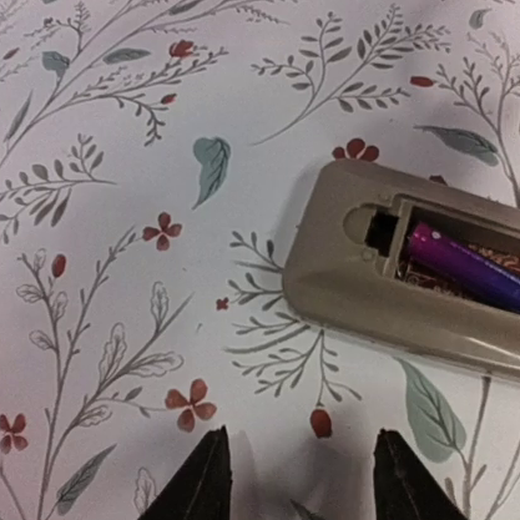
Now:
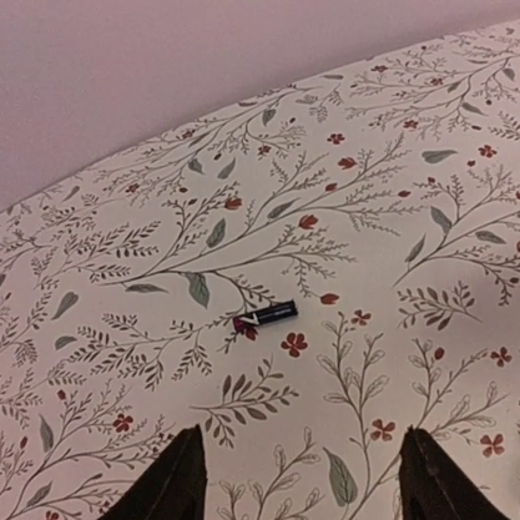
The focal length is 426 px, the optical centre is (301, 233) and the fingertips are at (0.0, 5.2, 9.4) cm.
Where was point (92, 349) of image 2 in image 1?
out of view
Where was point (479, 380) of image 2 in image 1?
[136, 288]
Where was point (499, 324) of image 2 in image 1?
[150, 177]
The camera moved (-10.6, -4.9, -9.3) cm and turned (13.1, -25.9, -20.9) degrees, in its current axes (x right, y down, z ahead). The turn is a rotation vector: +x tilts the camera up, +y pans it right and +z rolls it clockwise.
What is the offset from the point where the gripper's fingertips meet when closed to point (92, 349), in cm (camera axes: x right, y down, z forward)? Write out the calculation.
Match in image 1: out of view, so can't triangulate
Estimated depth ≈ 29.1 cm
Right of the camera ≈ -16.0 cm
Down from the camera ≈ 8.9 cm
Offset = (right, down, depth) - fingertips = (-16.0, 8.9, 29.1) - (0.0, 5.2, 9.4) = (-16.0, 3.7, 19.7) cm
Would closing now pinch that exact spot? no
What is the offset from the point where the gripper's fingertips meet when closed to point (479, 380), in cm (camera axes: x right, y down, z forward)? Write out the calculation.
Match in image 1: (136, 288)
Lens distortion: too large to triangulate
Estimated depth ≈ 22.3 cm
Right of the camera ≈ 10.3 cm
Down from the camera ≈ 8.5 cm
Offset = (right, down, depth) - fingertips = (10.3, 8.5, 22.3) - (0.0, 5.2, 9.4) = (10.3, 3.3, 12.9) cm
Would closing now pinch that exact spot? no
